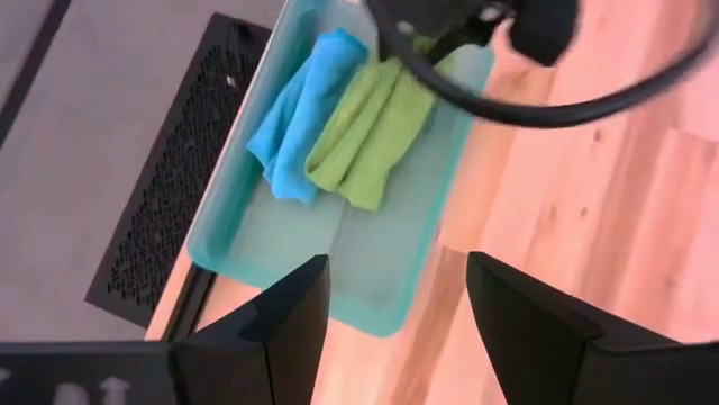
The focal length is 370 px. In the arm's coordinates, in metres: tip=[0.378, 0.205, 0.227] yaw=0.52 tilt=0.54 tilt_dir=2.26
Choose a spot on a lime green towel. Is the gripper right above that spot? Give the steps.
Lime green towel: pixel (371, 134)
Going straight down, the gripper lands at: (399, 274)
Offset right in the image: about -0.022 m
Offset up in the image: about 0.119 m
Image right, in the arm's axes = (cos(yaw), sin(yaw)) = (cos(0.52), sin(0.52)) = (0.868, 0.497)
Image up, in the arm's axes = (-sin(yaw), cos(yaw)) = (-0.497, 0.868)
Move = offset right * image right + offset up * image up = -0.022 * (0.868, 0.497) + 0.119 * (-0.497, 0.868) = (-0.078, 0.092) m
Goal = tip + move = (0.378, 0.205) + (-0.078, 0.092) = (0.300, 0.297) m
Distance to move = sqrt((-0.078)^2 + 0.092^2) = 0.121 m
Lined up (within 0.02 m)? 0.121 >= 0.02, so no
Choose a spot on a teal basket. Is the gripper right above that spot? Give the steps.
Teal basket: pixel (376, 264)
Going straight down, the gripper lands at: (399, 274)
Offset right in the image: about -0.021 m
Offset up in the image: about 0.008 m
Image right, in the arm's axes = (cos(yaw), sin(yaw)) = (cos(0.52), sin(0.52)) = (0.868, 0.497)
Image up, in the arm's axes = (-sin(yaw), cos(yaw)) = (-0.497, 0.868)
Move = offset right * image right + offset up * image up = -0.021 * (0.868, 0.497) + 0.008 * (-0.497, 0.868) = (-0.022, -0.003) m
Goal = tip + move = (0.378, 0.205) + (-0.022, -0.003) = (0.356, 0.202) m
Distance to move = sqrt((-0.022)^2 + (-0.003)^2) = 0.022 m
Lined up (within 0.02 m)? 0.022 >= 0.02, so no
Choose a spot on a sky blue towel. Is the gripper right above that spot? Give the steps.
Sky blue towel: pixel (299, 118)
Going straight down, the gripper lands at: (399, 274)
Offset right in the image: about -0.081 m
Offset up in the image: about 0.128 m
Image right, in the arm's axes = (cos(yaw), sin(yaw)) = (cos(0.52), sin(0.52)) = (0.868, 0.497)
Image up, in the arm's axes = (-sin(yaw), cos(yaw)) = (-0.497, 0.868)
Move = offset right * image right + offset up * image up = -0.081 * (0.868, 0.497) + 0.128 * (-0.497, 0.868) = (-0.134, 0.071) m
Goal = tip + move = (0.378, 0.205) + (-0.134, 0.071) = (0.244, 0.276) m
Distance to move = sqrt((-0.134)^2 + 0.071^2) = 0.152 m
Lined up (within 0.02 m)? 0.152 >= 0.02, so no
